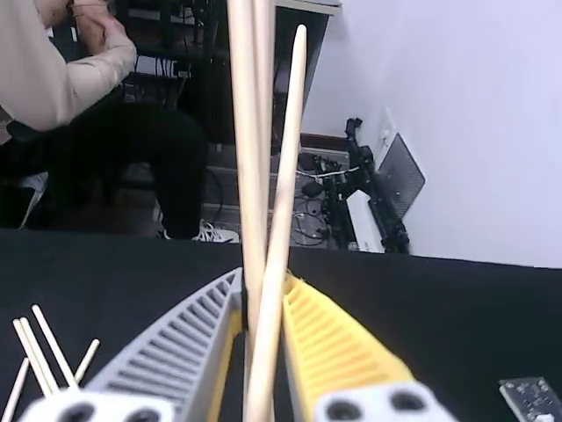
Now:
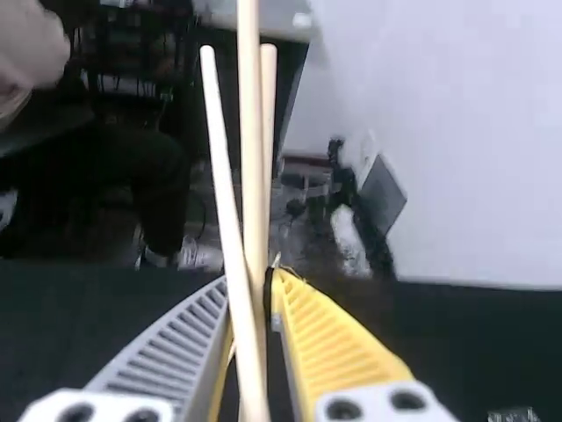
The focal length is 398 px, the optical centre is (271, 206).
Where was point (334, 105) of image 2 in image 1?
[353, 84]
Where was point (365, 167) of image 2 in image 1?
[383, 147]
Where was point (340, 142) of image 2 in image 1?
[358, 122]
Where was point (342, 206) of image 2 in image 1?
[358, 188]
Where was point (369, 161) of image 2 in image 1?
[387, 141]
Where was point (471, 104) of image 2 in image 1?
[494, 83]
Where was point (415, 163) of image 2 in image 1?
[435, 145]
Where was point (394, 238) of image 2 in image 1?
[411, 221]
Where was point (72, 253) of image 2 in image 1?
[93, 229]
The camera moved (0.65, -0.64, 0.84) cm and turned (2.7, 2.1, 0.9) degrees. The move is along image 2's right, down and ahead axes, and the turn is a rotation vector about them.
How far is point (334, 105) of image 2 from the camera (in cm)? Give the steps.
Same point in image 1: (353, 84)
Lens distortion: small
With the camera's turn undone = (353, 84) rotated by (-2.7, -2.1, -0.9) degrees = (335, 104)
Parallax in x = 335 - 334 = 1 px, too small to triangulate
Depth ≈ 171.8 cm
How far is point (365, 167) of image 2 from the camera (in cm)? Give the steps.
Same point in image 1: (383, 147)
Lens distortion: small
With the camera's turn undone = (383, 147) rotated by (-2.7, -2.1, -0.9) degrees = (366, 165)
Parallax in y = 165 - 167 = -2 px, too small to triangulate
Depth ≈ 160.8 cm
